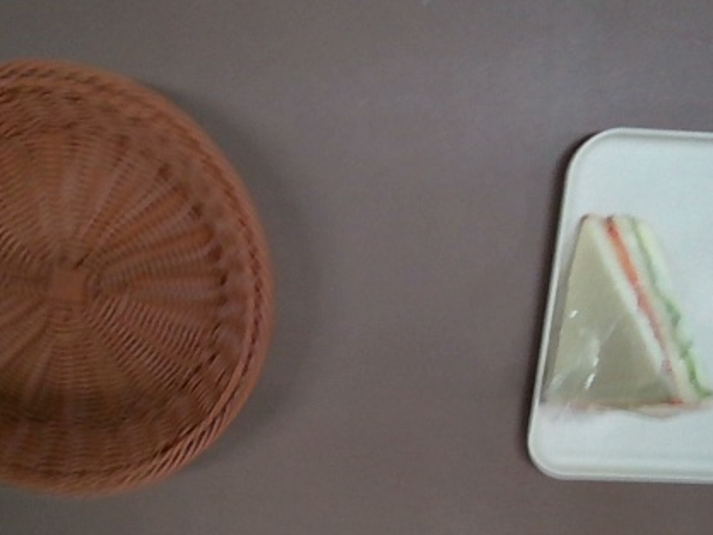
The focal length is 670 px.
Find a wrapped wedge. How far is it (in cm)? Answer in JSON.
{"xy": [623, 325], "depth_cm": 48.5}
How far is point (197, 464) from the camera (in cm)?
53.4
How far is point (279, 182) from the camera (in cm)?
47.6
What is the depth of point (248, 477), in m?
0.538
